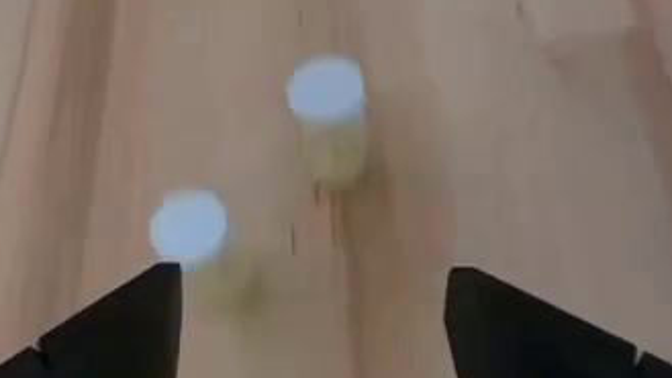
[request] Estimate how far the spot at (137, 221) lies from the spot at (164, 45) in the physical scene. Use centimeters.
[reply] 9.7cm
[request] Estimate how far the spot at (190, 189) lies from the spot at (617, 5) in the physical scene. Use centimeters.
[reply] 21.2cm
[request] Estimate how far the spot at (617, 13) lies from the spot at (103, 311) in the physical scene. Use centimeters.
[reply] 29.6cm
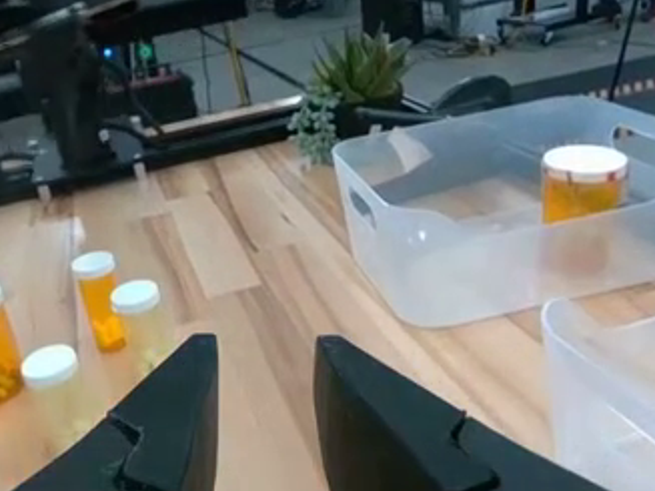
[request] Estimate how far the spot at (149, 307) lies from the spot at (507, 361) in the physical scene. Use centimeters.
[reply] 19.1cm
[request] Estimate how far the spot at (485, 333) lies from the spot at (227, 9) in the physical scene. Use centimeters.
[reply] 96.6cm
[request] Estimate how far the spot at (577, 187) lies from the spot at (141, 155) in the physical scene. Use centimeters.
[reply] 45.0cm
